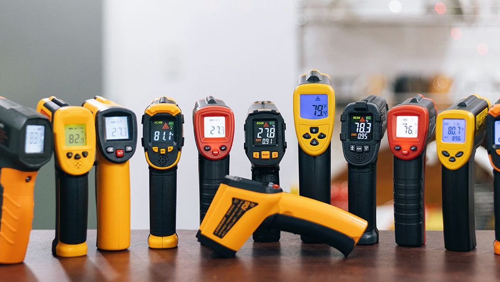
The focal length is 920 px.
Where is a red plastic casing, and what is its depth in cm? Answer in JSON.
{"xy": [408, 141], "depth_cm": 93.3}
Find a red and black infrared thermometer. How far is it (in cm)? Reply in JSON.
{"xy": [410, 165], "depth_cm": 94.1}
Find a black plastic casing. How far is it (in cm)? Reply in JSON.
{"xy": [364, 161], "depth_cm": 95.0}
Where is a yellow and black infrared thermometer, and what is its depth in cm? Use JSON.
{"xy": [314, 134], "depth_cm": 95.5}
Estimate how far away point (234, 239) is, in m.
0.904
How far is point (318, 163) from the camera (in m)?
0.957
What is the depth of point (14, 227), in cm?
88.4
